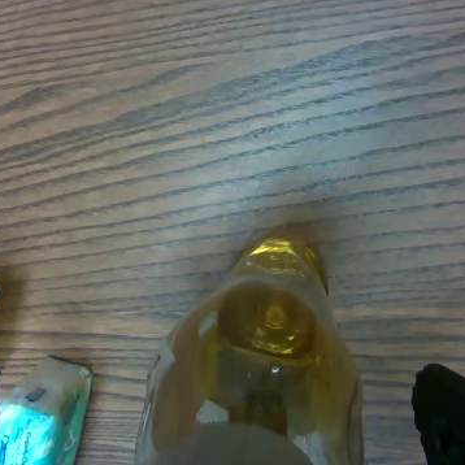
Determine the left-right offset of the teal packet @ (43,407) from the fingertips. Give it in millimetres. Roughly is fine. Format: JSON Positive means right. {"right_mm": -74}
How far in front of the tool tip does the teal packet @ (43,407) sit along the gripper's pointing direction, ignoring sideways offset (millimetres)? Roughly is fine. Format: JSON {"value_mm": 58}
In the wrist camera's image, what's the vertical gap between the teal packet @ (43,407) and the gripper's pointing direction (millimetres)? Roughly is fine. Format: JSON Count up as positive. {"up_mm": -72}
